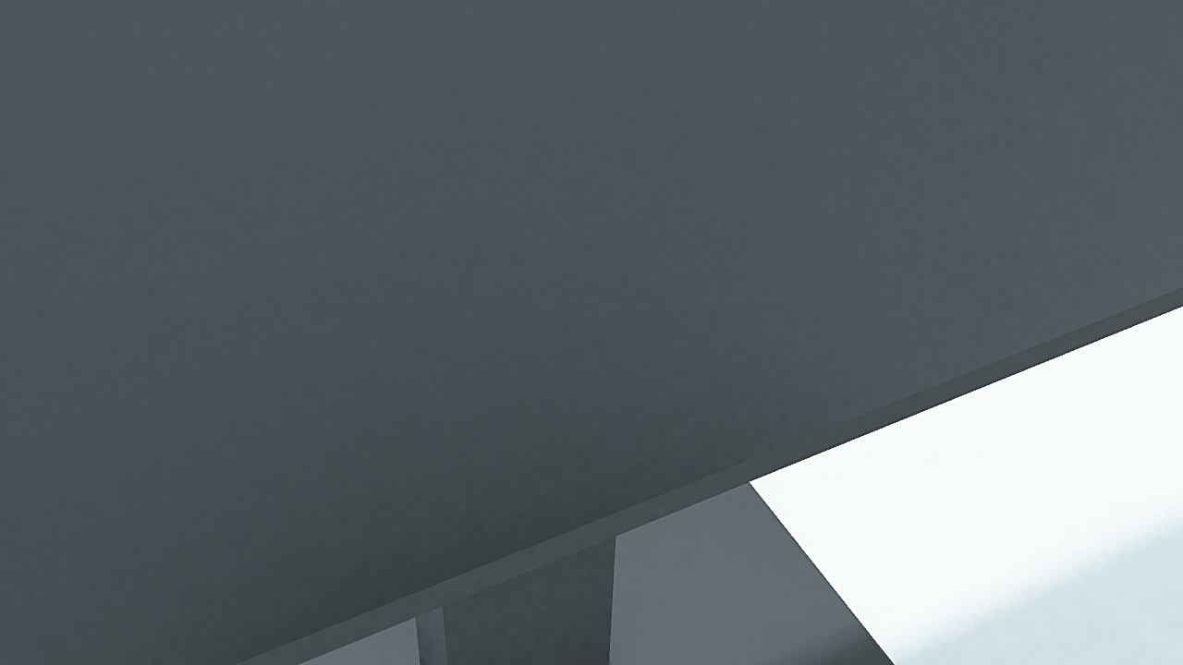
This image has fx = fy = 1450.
Measured point to point, the surface at [391, 392] and the surface at [641, 500] are 100mm apart.
The surface at [641, 500] appears at a camera distance of 398mm.
The direct distance between the surface at [750, 634] and the surface at [944, 334] works out to 123mm.
When the surface at [998, 121] and the surface at [750, 634] are compared by camera distance, the farther is the surface at [750, 634].
Between the surface at [790, 84] and the surface at [998, 121], the distance is 74mm.
